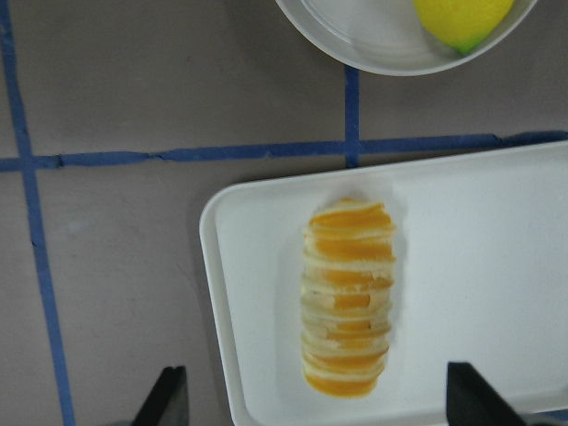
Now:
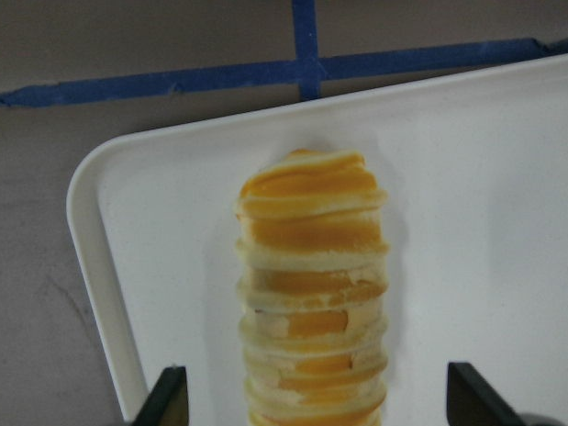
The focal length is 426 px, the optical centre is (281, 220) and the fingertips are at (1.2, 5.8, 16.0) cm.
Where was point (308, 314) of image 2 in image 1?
[347, 296]
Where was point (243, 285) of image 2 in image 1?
[307, 276]
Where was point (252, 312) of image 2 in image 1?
[311, 293]
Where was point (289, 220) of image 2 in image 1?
[339, 241]
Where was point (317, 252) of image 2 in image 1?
[355, 260]
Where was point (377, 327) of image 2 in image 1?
[386, 305]
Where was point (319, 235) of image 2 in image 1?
[356, 250]
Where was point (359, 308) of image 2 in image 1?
[376, 293]
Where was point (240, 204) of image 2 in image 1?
[310, 229]
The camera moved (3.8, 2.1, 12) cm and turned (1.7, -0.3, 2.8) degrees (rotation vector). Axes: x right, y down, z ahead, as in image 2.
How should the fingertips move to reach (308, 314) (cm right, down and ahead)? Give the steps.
In image 1: (347, 296)
Lens distortion: small
Without the rotation = (347, 296) rotated by (-1.7, 0.3, -2.8) degrees = (354, 306)
Parallax in x = 354 − 308 = 46 px
Pixels from centre = 354 − 281 = 73 px
Depth = (focal length × move right − pixels from centre × move ahead) / parallax = (426 × 3.8 − 73 × 12) / 46 = (1618.8 − 876) / 46 = 742.8 / 46 = 16.1 cm
Right of the camera = (x − centre x) × depth / focal length = (308 − 281) × 16.1 / 426 = 1.0 cm
Down from the camera = (y − centre y) × depth / focal length = (314 − 220) × 16.1 / 426 = 3.6 cm
From the fingertips = (right, down, depth) − fingertips = (1.0, 3.6, 16.1) − (1.2, 5.8, 16.0) = (-0.2, -2.2, 0.1) cm
If I closed now, would that point be between the fingertips? no
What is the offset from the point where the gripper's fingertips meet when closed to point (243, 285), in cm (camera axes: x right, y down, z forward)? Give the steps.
In image 1: (307, 276)
Lens distortion: small
Without the rotation = (307, 276) rotated by (-1.7, 0.3, -2.8) degrees = (312, 288)
Parallax in x = 312 − 243 = 69 px
Pixels from centre = 312 − 281 = 31 px
Depth = (focal length × move right − pixels from centre × move ahead) / parallax = (426 × 3.8 − 31 × 12) / 69 = (1618.8 − 372) / 69 = 1246.8 / 69 = 18.1 cm
Right of the camera = (x − centre x) × depth / focal length = (243 − 281) × 18.1 / 426 = -1.6 cm
Down from the camera = (y − centre y) × depth / focal length = (285 − 220) × 18.1 / 426 = 2.8 cm
From the fingertips = (right, down, depth) − fingertips = (-1.6, 2.8, 18.1) − (1.2, 5.8, 16.0) = (-2.8, -3.0, 2.1) cm
If I closed now, would that point be between the fingertips? no
